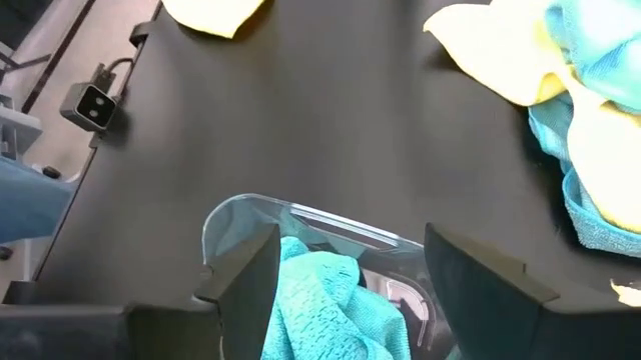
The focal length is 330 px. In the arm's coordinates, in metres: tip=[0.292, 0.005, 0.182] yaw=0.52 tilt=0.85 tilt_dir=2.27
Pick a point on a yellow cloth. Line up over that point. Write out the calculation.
Yellow cloth: pixel (493, 35)
Spot straight below the gripper: (374, 294)
Gap right in the image ≈ 0.142 m
Gap up in the image ≈ 0.255 m
Image right, in the arm's axes = (cos(yaw), sin(yaw)) = (cos(0.52), sin(0.52)) = (0.868, 0.497)
Image up, in the arm's axes = (-sin(yaw), cos(yaw)) = (-0.497, 0.868)
Move = gap right × image right + gap up × image up = 0.142 × (0.868, 0.497) + 0.255 × (-0.497, 0.868) = (-0.003, 0.292) m
New position = tip + move = (0.292, 0.005) + (-0.003, 0.292) = (0.289, 0.297) m
Length of the move = √((-0.003)² + 0.292²) = 0.292 m
Lined up before moving (within 0.02 m)? 0.292 ≥ 0.02, so no
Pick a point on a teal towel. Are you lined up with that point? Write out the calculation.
Teal towel: pixel (593, 25)
Spot straight below the gripper: (374, 294)
Gap right in the image ≈ 0.185 m
Gap up in the image ≈ 0.189 m
Image right, in the arm's axes = (cos(yaw), sin(yaw)) = (cos(0.52), sin(0.52)) = (0.868, 0.497)
Image up, in the arm's axes = (-sin(yaw), cos(yaw)) = (-0.497, 0.868)
Move = gap right × image right + gap up × image up = 0.185 × (0.868, 0.497) + 0.189 × (-0.497, 0.868) = (0.067, 0.256) m
New position = tip + move = (0.292, 0.005) + (0.067, 0.256) = (0.359, 0.261) m
Length of the move = √(0.067² + 0.256²) = 0.265 m
Lined up (within 0.02 m)? 0.265 ≥ 0.02, so no
